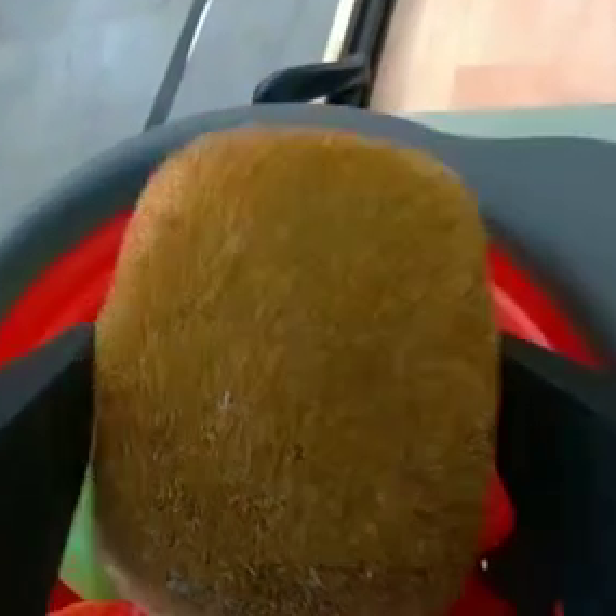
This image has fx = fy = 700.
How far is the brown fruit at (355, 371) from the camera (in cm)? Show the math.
Physical span ~ 5.2 cm
Endpoints: (96, 371), (498, 371)
Span in pixels = 498 - 96 = 402 px
Depth = focal length * physical span / span in pixels = 700 * 5.2 / 402 = 9.1 cm
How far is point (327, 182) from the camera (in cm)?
9.1
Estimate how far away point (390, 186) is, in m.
0.091
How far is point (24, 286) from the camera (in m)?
0.205
